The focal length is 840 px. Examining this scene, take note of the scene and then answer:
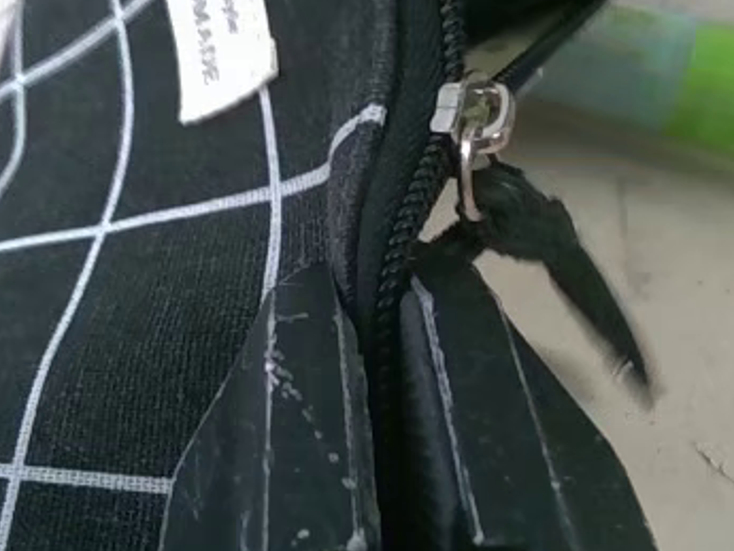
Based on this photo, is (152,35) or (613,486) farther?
(152,35)

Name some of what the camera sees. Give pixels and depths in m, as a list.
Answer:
- grid pouch (94,305): 0.130 m

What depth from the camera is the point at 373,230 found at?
83 mm

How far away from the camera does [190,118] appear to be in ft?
0.454

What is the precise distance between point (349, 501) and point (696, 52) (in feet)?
0.464

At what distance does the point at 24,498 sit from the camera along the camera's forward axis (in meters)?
0.116

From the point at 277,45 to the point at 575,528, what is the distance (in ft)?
0.280

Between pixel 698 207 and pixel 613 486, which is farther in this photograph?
pixel 698 207

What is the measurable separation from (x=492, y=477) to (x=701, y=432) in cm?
9.1

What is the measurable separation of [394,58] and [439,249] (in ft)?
0.068

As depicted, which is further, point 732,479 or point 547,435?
point 732,479

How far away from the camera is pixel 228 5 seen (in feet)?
0.434

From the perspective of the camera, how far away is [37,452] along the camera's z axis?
0.118 metres

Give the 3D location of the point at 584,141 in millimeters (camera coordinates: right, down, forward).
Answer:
(44, -28, 175)

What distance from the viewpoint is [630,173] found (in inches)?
6.71

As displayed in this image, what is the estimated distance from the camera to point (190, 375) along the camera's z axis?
0.113 metres

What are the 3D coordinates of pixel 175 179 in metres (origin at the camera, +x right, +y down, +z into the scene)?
(-0.032, -0.016, 0.136)

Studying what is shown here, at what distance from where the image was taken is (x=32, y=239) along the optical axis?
0.149m
